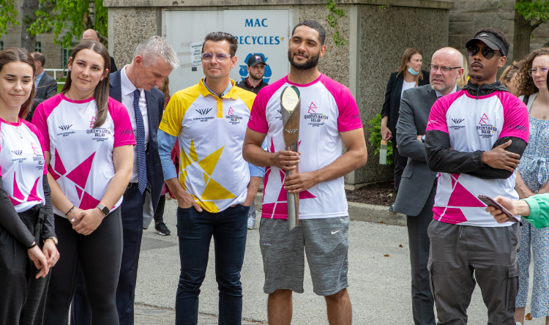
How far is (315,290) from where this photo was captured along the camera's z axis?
13.9 feet

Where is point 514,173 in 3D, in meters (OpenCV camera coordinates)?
(1.47, 0.07, 4.31)

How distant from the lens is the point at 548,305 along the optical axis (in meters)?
5.27

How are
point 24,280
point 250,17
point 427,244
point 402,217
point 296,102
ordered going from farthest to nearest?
point 250,17 > point 402,217 > point 427,244 > point 296,102 > point 24,280

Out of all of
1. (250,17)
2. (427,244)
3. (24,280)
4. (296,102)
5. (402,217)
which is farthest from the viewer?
(250,17)

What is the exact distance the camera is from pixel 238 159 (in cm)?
463

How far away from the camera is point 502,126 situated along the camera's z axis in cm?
419

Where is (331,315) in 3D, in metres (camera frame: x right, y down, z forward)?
(0.35, 0.94, 4.25)

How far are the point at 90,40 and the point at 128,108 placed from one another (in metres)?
0.54

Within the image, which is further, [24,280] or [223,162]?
[223,162]

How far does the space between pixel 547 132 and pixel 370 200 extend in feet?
16.6

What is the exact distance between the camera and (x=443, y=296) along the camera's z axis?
426cm

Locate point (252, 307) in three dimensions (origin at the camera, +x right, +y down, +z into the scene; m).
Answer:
(-0.19, 1.28, 6.06)

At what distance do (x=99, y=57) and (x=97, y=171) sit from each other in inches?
26.2

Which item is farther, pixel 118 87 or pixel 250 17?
pixel 250 17

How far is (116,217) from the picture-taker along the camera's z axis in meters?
3.95

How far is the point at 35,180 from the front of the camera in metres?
3.46

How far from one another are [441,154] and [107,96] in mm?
2013

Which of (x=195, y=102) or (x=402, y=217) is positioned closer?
(x=195, y=102)

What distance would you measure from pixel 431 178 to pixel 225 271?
1.65 m

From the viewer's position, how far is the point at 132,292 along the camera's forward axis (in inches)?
176

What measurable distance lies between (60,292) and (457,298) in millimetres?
2357

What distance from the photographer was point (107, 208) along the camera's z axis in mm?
3825
